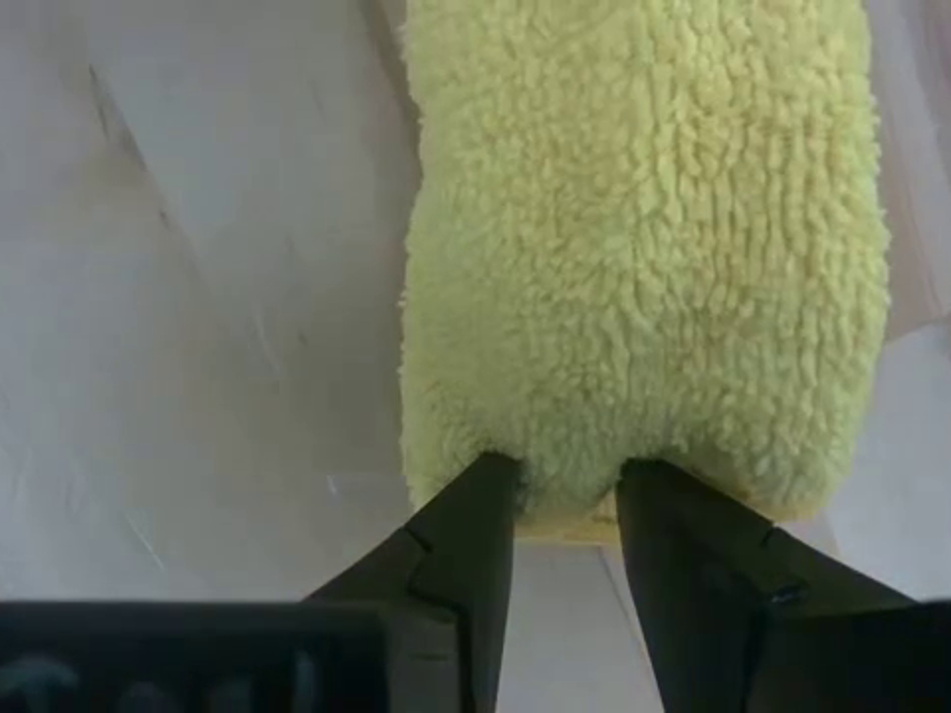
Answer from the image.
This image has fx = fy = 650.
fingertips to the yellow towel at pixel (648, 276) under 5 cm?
Yes.
